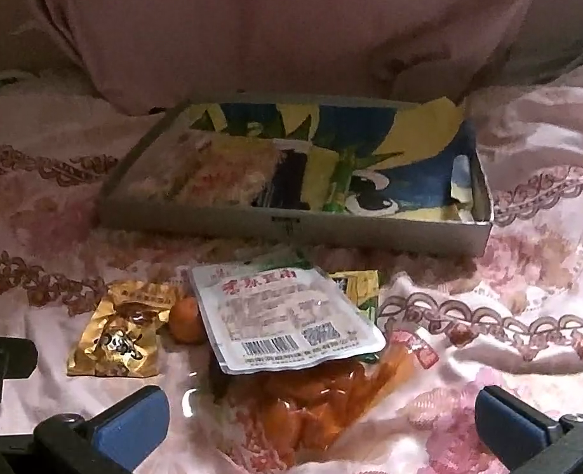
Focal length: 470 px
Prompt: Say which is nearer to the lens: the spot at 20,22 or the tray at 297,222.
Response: I'd say the tray at 297,222.

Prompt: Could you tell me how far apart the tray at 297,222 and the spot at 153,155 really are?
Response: Around 200 mm.

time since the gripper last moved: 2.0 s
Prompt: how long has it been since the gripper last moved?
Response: 2.0 s

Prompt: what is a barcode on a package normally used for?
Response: it's scanned to identify the product, like at a checkout.

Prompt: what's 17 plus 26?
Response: 43

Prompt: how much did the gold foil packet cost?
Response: can't tell from the photo

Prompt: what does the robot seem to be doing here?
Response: it looks like it's sorting or picking up packaged items and putting them in the box.

